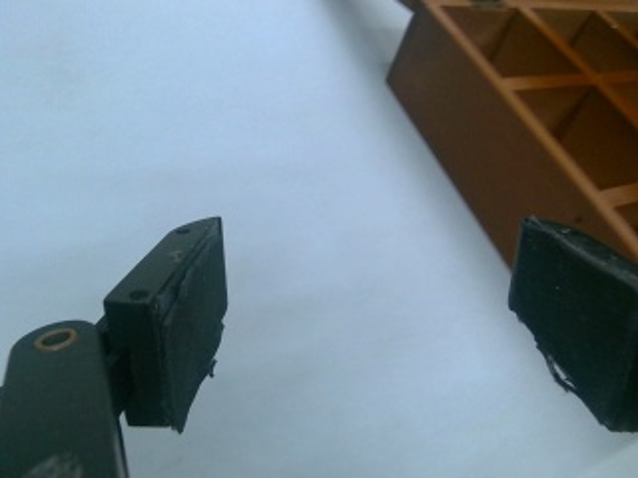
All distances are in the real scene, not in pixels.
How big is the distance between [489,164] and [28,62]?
0.212m

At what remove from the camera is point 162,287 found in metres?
0.069

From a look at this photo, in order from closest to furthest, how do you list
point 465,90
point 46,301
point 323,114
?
1. point 46,301
2. point 465,90
3. point 323,114

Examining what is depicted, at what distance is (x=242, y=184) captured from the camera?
18.5 centimetres

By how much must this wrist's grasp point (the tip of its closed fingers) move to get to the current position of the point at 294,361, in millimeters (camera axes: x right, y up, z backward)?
(-20, -40, -36)

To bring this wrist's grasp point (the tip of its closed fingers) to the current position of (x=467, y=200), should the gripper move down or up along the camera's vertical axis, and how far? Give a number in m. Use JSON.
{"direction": "up", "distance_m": 0.021}

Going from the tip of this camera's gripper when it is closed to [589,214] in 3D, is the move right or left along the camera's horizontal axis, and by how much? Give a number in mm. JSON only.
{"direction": "right", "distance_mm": 86}

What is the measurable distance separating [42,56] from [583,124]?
0.260 meters

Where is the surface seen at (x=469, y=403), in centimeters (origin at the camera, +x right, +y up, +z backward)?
(5.4, -5.9, -15.4)

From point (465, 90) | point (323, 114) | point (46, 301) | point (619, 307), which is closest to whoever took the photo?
point (619, 307)

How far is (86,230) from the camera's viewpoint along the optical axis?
15.7 cm

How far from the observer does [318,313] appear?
16.0cm

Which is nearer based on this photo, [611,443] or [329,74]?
[611,443]

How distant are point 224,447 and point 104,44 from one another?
19.5cm

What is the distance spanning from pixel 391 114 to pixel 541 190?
3.73 inches

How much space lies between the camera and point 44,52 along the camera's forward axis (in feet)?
0.661

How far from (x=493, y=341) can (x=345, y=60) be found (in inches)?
6.95

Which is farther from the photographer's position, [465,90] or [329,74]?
[329,74]

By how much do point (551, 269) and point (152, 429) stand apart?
0.115m

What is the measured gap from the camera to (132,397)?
0.070m

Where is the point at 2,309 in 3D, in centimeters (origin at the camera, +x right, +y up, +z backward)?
(-9.9, -2.2, -13.6)

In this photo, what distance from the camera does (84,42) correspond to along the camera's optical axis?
0.211 meters

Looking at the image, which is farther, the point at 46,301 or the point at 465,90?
the point at 465,90

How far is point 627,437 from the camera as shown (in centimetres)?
16.1

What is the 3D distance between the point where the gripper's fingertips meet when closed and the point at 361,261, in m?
0.066

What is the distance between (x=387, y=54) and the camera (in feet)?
0.881

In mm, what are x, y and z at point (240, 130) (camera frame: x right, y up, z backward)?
(-37, 51, -202)
